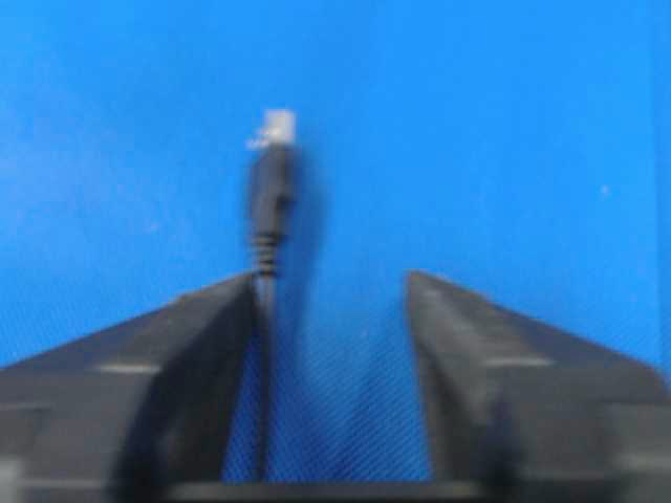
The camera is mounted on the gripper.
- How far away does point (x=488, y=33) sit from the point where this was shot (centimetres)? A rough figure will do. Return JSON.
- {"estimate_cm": 19}
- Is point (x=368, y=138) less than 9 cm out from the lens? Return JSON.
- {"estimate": false}
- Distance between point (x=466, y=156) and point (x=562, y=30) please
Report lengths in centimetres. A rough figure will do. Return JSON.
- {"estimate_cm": 5}
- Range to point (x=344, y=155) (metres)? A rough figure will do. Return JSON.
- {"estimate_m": 0.18}
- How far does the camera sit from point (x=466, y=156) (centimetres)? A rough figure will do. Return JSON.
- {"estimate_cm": 18}
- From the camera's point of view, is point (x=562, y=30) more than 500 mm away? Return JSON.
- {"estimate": false}
